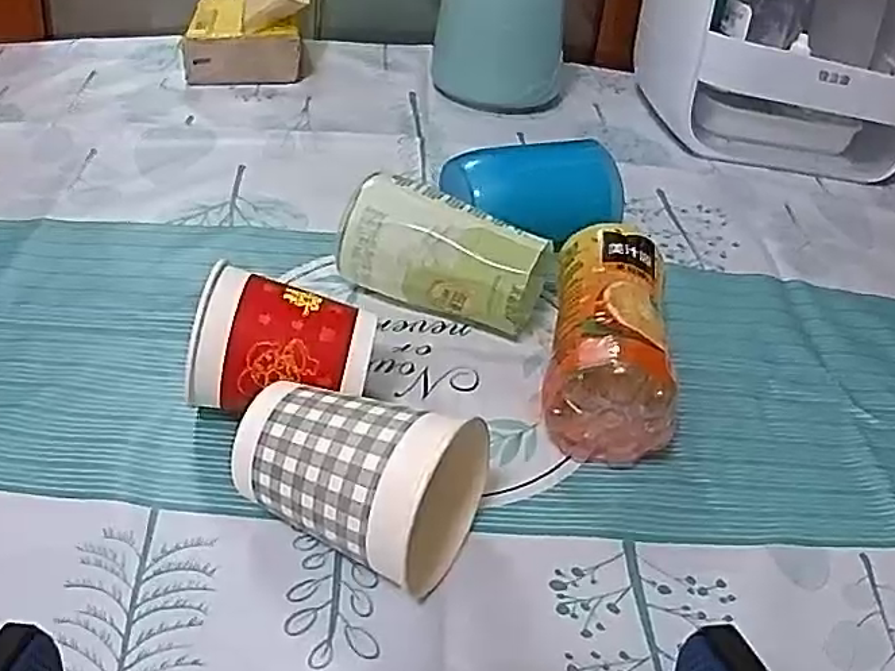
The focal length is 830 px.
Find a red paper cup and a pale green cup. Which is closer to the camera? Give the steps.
Red paper cup: at (278, 339), depth ≈ 35.6 cm
Pale green cup: at (448, 272), depth ≈ 42.1 cm
Compare the depths: 35.6 < 42.1
Closer to the camera: red paper cup
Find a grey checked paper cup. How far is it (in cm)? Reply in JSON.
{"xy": [355, 478], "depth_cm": 29.8}
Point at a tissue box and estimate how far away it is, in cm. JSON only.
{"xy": [247, 39], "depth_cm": 65.9}
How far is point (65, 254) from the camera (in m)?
0.489
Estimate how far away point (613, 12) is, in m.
0.769
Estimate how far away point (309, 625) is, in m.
0.316
